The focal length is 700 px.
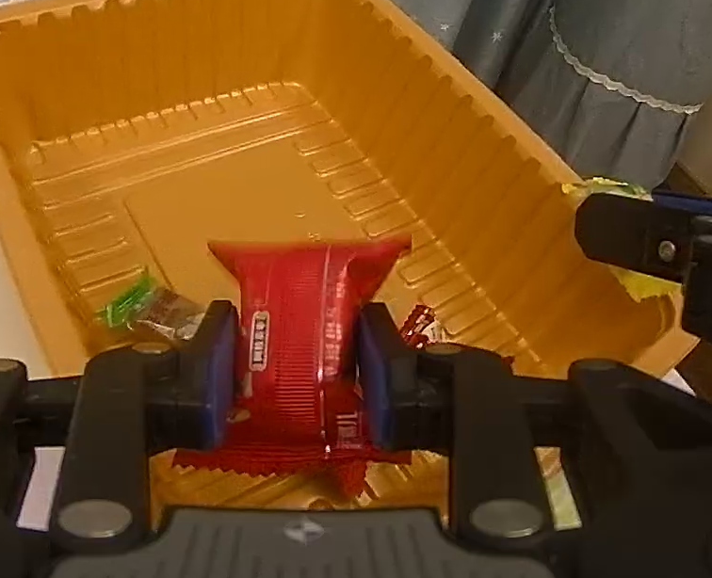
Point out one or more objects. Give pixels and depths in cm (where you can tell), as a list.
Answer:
- red snack packet (305,305): 14.8 cm
- green-wrapped candy (136,305): 25.9 cm
- orange tray (9,135)

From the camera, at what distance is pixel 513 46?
4.801ft

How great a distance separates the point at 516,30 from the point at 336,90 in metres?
1.175

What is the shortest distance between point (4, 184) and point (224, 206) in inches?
4.69

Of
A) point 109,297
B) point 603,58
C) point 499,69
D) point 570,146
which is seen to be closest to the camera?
point 109,297

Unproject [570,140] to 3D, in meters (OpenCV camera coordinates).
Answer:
(0.424, -0.278, 1.319)

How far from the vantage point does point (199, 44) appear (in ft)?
1.082

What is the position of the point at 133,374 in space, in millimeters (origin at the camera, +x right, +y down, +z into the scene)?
(-30, 13, 94)

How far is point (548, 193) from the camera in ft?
0.945

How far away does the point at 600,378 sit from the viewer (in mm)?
96

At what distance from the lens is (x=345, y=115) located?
363 millimetres

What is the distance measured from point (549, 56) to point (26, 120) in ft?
3.885

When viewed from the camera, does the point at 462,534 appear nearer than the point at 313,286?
Yes

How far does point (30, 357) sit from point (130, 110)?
140mm

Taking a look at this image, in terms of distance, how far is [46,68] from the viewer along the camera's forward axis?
285mm

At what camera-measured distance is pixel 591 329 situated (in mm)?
289

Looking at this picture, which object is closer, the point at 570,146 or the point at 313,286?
the point at 313,286

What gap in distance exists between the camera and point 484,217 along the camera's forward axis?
0.316m
